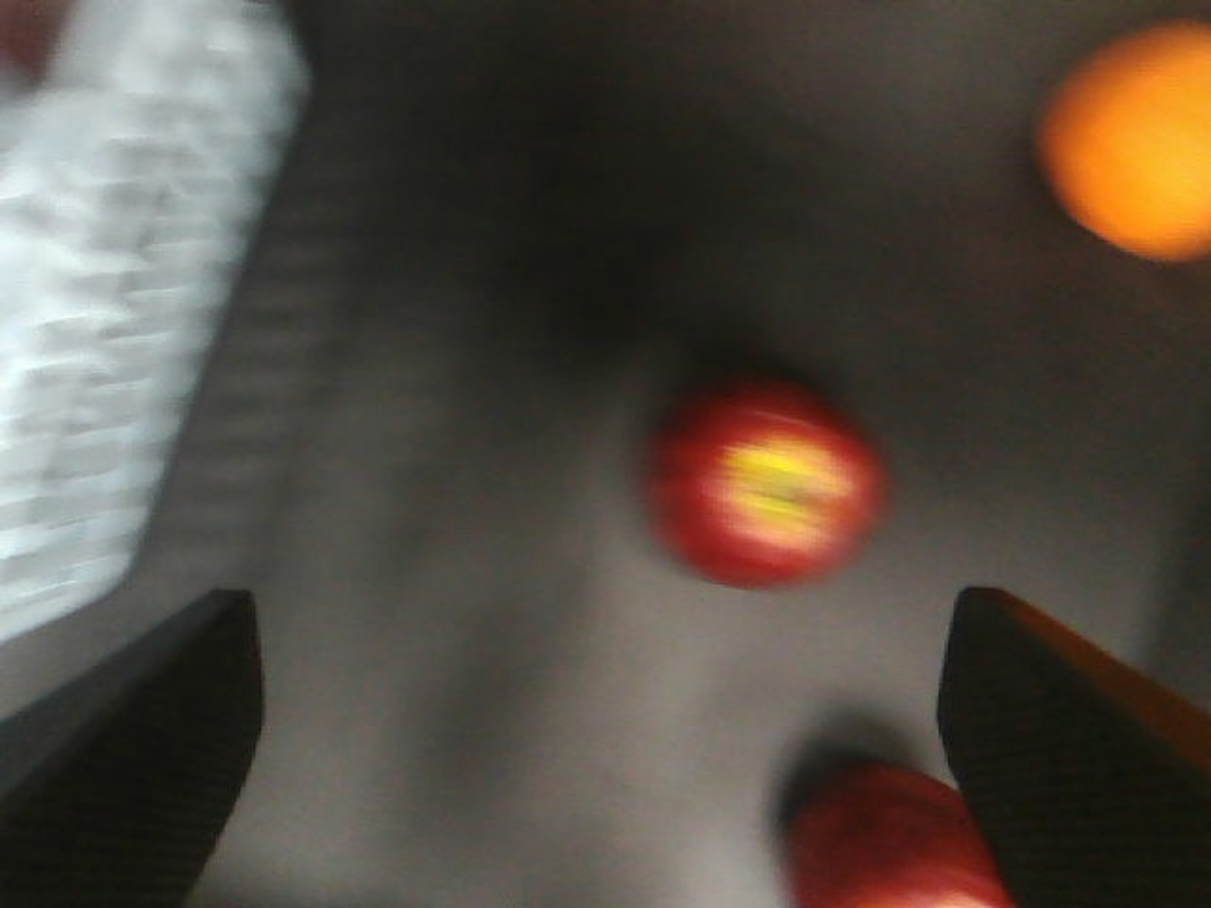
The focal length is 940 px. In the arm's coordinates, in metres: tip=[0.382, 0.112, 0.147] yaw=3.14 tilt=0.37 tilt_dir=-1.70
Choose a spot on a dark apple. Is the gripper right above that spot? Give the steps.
Dark apple: pixel (767, 483)
Going straight down, the gripper lands at: (568, 496)
Gap right in the picture ≈ 0.062 m
Gap up in the picture ≈ 0.011 m
Picture right, in the arm's axes = (cos(yaw), sin(yaw)) = (cos(3.14), sin(3.14)) = (-1.000, 0.002)
Picture up, in the arm's axes = (-sin(yaw), cos(yaw)) = (-0.002, -1.000)
Move = gap right · picture right + gap up · picture up = 0.062 · (-1.000, 0.002) + 0.011 · (-0.002, -1.000) = (-0.062, -0.011) m
Goal = tip + move = (0.382, 0.112) + (-0.062, -0.011) = (0.320, 0.101) m
Length of the move = √((-0.062)² + (-0.011)²) = 0.063 m
Lined up (within 0.02 m)? 0.063 ≥ 0.02, so no
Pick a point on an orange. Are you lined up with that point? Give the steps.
Orange: pixel (1124, 127)
Going straight down, the gripper lands at: (568, 496)
Gap right in the picture ≈ 0.197 m
Gap up in the picture ≈ 0.139 m
Picture right, in the arm's axes = (cos(yaw), sin(yaw)) = (cos(3.14), sin(3.14)) = (-1.000, 0.002)
Picture up, in the arm's axes = (-sin(yaw), cos(yaw)) = (-0.002, -1.000)
Move = gap right · picture right + gap up · picture up = 0.197 · (-1.000, 0.002) + 0.139 · (-0.002, -1.000) = (-0.197, -0.139) m
Goal = tip + move = (0.382, 0.112) + (-0.197, -0.139) = (0.185, -0.027) m
Length of the move = √((-0.197)² + (-0.139)²) = 0.241 m
Lined up (within 0.02 m)? 0.241 ≥ 0.02, so no
